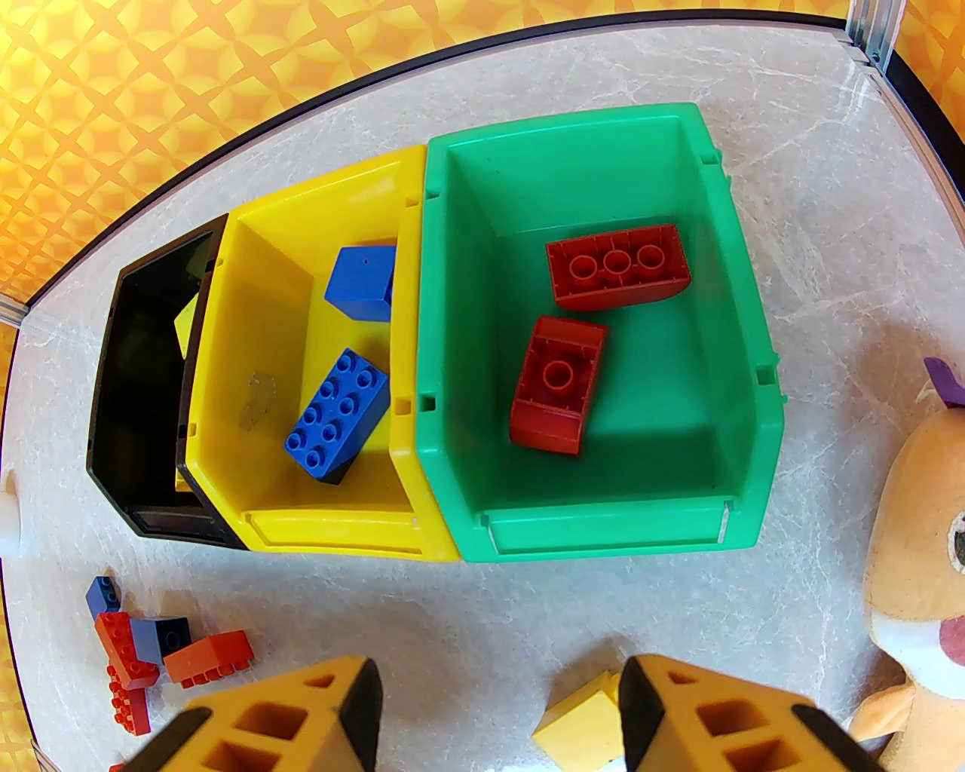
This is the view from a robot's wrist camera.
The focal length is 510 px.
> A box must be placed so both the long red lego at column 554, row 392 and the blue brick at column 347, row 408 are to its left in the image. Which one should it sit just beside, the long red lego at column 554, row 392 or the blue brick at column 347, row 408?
the long red lego
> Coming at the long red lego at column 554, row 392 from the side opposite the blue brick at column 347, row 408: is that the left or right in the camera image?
right
